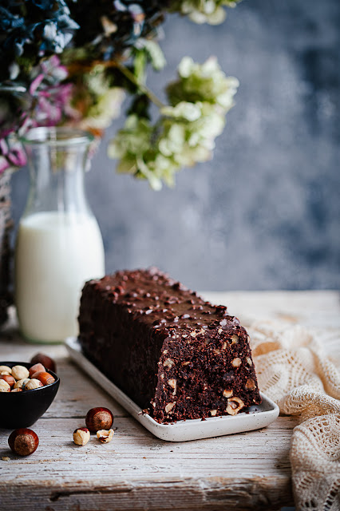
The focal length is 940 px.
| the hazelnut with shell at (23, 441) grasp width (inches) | 0.8 |
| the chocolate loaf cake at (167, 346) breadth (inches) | 3.8 |
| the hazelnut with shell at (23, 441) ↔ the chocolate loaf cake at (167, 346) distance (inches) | 5.0 |
